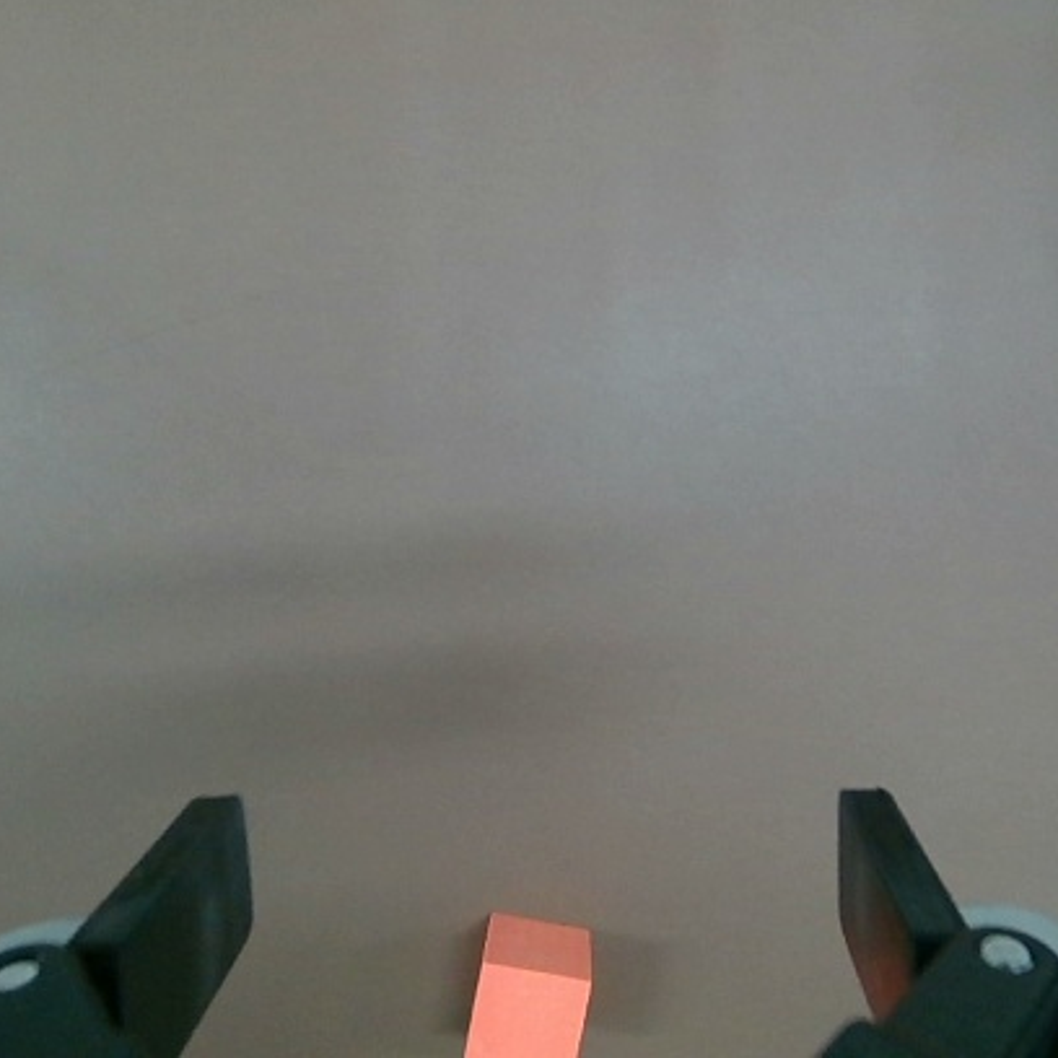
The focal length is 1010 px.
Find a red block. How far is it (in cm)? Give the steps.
Position in the image: (535, 965)
Opposite edges: (477, 984), (587, 1003)
Size in the image = sqrt((587 - 477)^2 + (1003 - 984)^2) = 112 px
True size ≈ 6.3 cm
Distance from the camera = focal length * true size / size in the image = 1010 * 6.3 / 112 = 56.8 cm
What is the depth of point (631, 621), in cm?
61.1
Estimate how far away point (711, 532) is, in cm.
61.1
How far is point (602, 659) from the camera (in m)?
0.611
